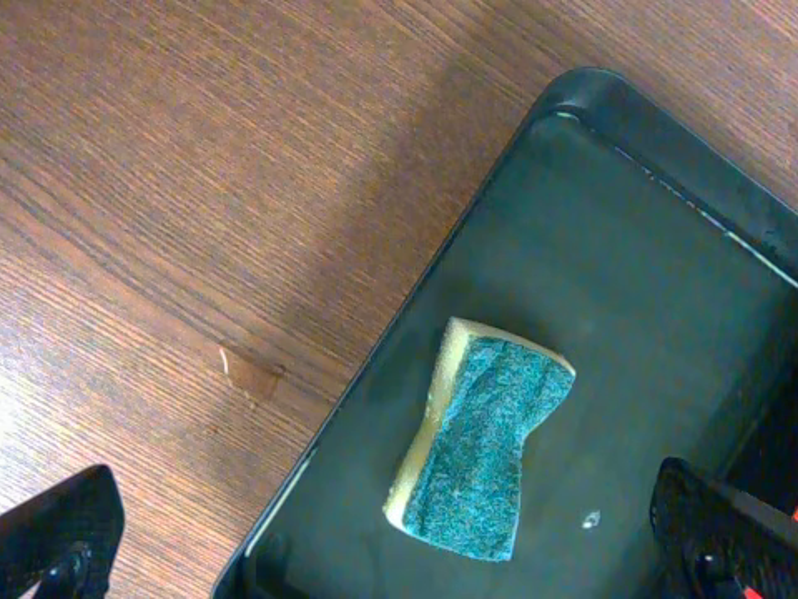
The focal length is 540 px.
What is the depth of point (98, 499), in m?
0.088
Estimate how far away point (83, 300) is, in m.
0.232
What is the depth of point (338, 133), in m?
0.241
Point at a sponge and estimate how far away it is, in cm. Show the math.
Pixel: (501, 383)
Edge pixels: (441, 548), (516, 336)
Span in the image = √((516 − 441)² + (548 − 336)²) = 225 px
Actual span ≈ 9.1 cm
Distance = focal length × actual span ÷ span in the image = 540 × 9.1 ÷ 225 = 21.8 cm
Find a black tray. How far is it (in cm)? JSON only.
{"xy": [624, 252], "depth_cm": 25.1}
